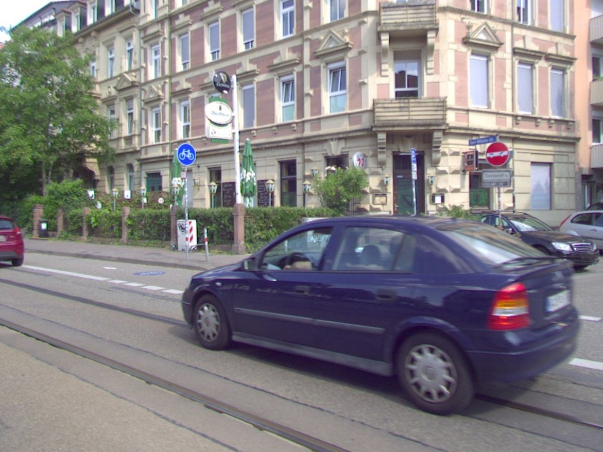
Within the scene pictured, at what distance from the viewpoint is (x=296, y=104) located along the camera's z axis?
2214cm

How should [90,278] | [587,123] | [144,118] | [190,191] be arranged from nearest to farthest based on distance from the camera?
[90,278] < [587,123] < [190,191] < [144,118]

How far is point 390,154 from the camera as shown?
1939cm

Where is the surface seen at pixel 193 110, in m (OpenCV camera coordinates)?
(-5.78, -6.02, 27.30)

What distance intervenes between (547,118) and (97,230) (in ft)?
66.1

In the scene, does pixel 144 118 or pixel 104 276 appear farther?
pixel 144 118

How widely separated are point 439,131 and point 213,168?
12602 millimetres

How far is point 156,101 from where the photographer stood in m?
29.4

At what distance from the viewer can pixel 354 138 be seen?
20014 mm

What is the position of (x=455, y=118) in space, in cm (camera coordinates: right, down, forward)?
(587, -398, 1928)

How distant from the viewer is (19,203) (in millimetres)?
28636

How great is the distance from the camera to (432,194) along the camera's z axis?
63.3ft

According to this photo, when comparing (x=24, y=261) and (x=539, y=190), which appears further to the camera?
(x=539, y=190)

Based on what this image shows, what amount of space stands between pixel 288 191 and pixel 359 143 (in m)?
4.65

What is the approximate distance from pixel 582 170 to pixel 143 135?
23365 millimetres

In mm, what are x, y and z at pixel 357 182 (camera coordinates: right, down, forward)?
(2013, -1545, 18540)

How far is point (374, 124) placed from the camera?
60.1 ft

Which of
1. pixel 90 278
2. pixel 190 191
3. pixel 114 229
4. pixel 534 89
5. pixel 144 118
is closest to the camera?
pixel 90 278

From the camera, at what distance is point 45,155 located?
2778 centimetres

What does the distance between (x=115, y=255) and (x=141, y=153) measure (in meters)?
16.1

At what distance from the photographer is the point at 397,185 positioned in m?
19.8

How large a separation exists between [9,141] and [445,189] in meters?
25.0

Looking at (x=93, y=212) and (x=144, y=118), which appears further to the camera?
(x=144, y=118)
